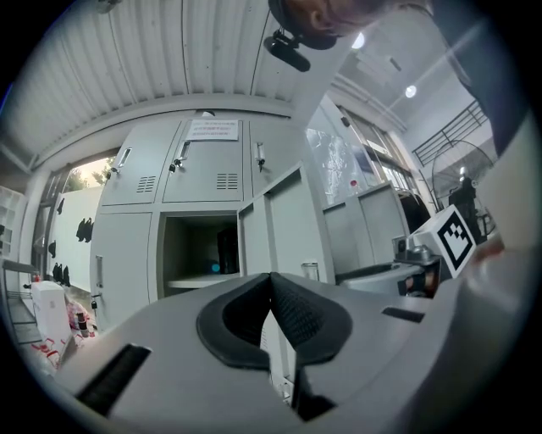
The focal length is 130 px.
[INFO] the spot at [330, 201] minus the spot at [177, 243] depth: 7 inches.
[INFO] which farther the spot at [284, 134] or the spot at [168, 202]: The spot at [284, 134].
[INFO] the spot at [373, 214] camera depth: 12 inches.
[INFO] the spot at [228, 103] z-depth: 42 inches.
[INFO] depth reading for the spot at [248, 237]: 13 inches.
[INFO] Distance (the spot at [284, 134], the spot at [228, 103]): 42 inches.
[INFO] real distance the spot at [330, 201] to the spot at [373, 214]: 11 inches.
